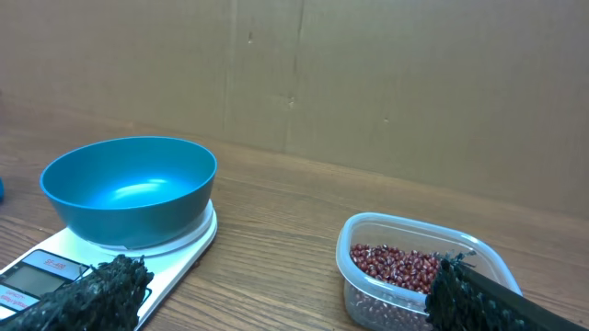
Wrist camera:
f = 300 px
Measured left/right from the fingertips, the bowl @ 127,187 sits 0.213 meters left.
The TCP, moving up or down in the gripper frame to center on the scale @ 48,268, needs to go 0.139 meters down.
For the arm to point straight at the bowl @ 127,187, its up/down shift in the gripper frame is 0.114 meters down.
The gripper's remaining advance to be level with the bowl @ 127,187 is 0.261 meters.
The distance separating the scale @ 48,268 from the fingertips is 0.311 meters.
